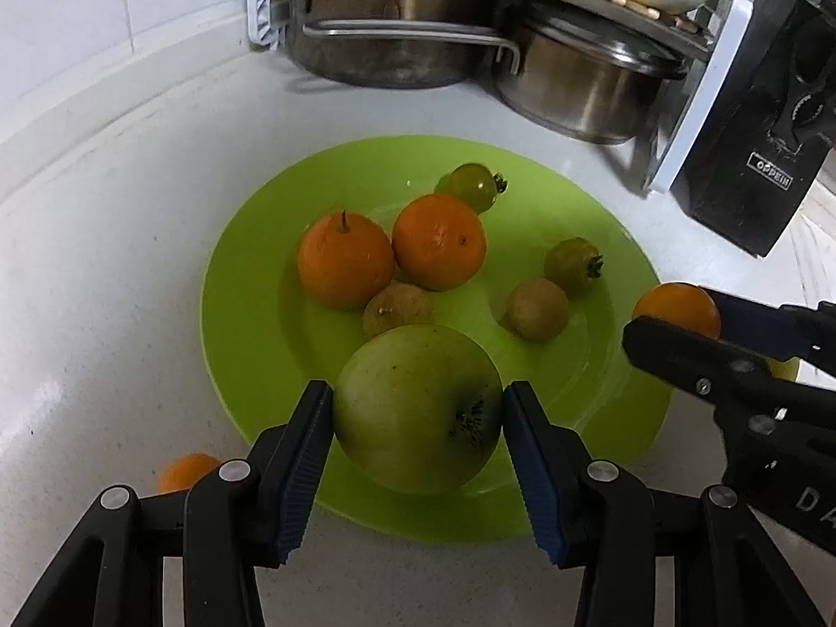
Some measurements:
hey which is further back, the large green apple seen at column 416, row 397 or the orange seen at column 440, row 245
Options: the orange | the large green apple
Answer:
the orange
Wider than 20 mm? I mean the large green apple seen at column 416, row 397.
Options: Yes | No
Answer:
Yes
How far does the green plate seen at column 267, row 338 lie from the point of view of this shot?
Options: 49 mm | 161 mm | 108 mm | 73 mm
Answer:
161 mm
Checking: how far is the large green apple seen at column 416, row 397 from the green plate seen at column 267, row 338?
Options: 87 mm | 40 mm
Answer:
87 mm
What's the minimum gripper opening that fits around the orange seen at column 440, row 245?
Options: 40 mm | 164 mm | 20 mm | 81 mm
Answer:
40 mm
